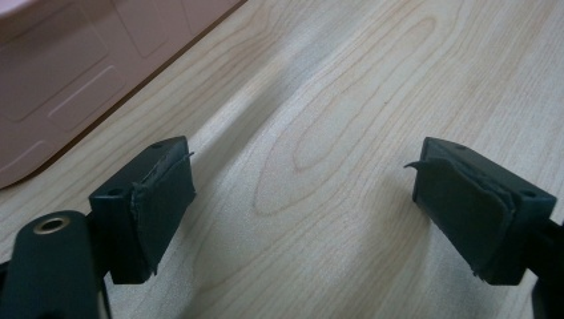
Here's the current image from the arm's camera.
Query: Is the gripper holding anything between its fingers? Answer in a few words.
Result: No, it's empty.
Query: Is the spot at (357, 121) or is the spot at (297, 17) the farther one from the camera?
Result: spot at (297, 17)
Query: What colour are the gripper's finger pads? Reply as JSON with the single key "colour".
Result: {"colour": "black"}
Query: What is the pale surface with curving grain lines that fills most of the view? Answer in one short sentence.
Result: It is a light wood-grain tabletop.
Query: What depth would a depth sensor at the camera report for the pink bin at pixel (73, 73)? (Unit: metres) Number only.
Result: 0.09
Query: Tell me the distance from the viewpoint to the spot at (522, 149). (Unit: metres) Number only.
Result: 0.11
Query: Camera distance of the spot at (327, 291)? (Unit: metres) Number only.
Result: 0.09
